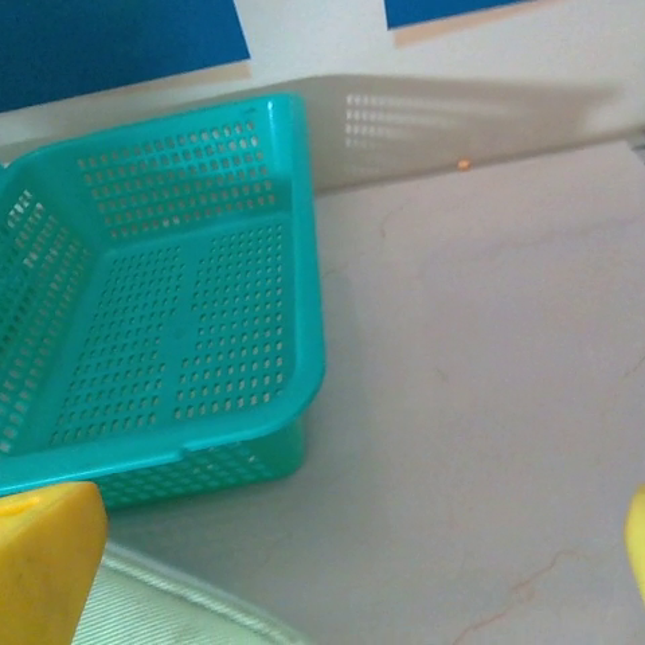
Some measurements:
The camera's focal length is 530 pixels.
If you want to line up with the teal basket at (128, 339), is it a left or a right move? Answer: left
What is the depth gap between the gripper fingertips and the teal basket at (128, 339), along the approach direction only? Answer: 30.1 cm
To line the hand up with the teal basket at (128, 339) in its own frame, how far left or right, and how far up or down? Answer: 18.9 cm to the left, then 13.0 cm down
